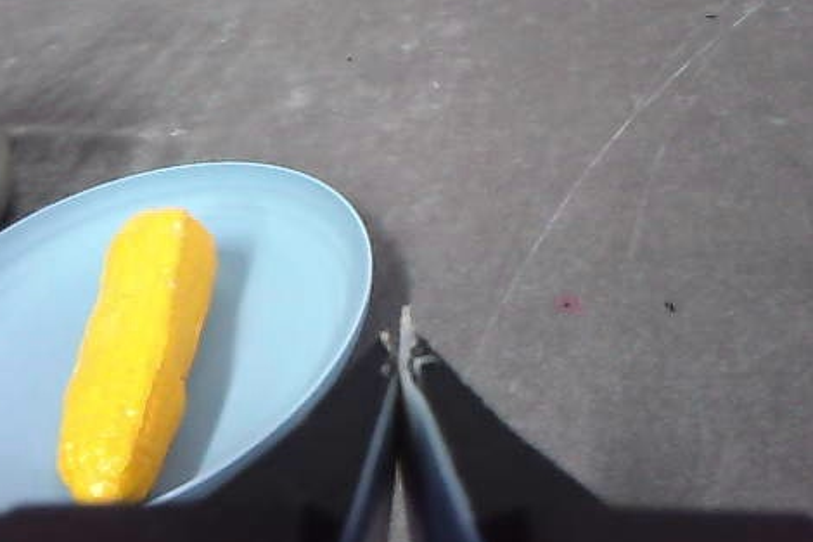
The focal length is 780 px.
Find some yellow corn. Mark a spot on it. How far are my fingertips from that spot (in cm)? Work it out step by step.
Where the fingertips would meet: at (400, 354), depth ≈ 13.4 cm
Yellow corn: at (128, 395), depth ≈ 24.8 cm
Forward = object depth - fingertip depth = 24.8 - 13.4 = 11.4 cm
Right of the fingertips ≈ -8.6 cm
Down from the fingertips ≈ 3.5 cm
Distance = √(forward² + right² + down²) = √(11.4² + (-8.6)² + 3.5²) = 14.7 cm
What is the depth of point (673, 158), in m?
0.353
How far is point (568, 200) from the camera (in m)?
0.343
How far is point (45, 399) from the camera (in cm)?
29.5
